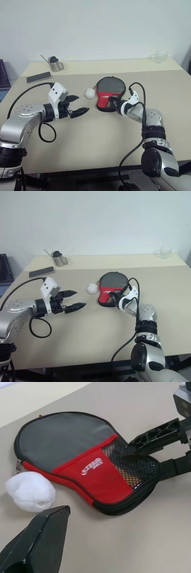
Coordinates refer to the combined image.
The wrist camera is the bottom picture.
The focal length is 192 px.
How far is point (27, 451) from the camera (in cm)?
32.3
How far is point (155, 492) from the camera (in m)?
0.28
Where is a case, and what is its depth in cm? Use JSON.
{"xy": [85, 468], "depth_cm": 28.4}
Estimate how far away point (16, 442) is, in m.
0.34
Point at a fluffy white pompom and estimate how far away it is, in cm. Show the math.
Location: (30, 492)
Edges: (15, 503), (47, 480)
Apparent span = √((47 - 15)² + (503 - 480)²) = 39 px
Real span ≈ 5.0 cm
Depth = focal length × real span / apparent span = 192 × 5.0 / 39 = 24.6 cm
